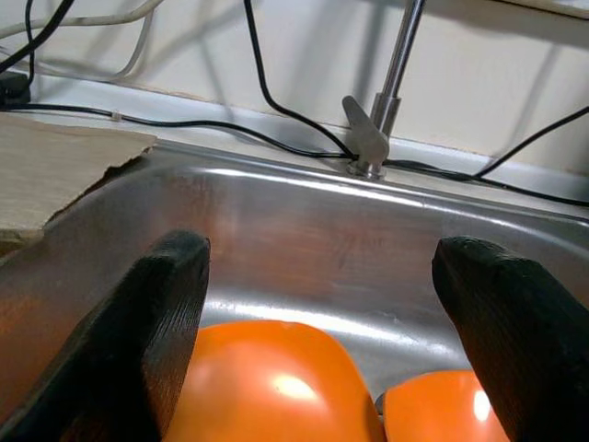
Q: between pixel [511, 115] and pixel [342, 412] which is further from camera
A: Pixel [511, 115].
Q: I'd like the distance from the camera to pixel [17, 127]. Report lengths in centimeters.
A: About 34.2 centimetres.
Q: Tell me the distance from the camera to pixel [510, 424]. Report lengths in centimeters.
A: About 7.1 centimetres.
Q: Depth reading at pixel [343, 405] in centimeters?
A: About 35.0 centimetres.
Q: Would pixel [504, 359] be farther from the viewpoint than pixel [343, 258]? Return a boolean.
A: False
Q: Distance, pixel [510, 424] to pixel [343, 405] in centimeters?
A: About 31.3 centimetres.
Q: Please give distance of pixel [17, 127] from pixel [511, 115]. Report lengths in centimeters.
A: About 54.6 centimetres.
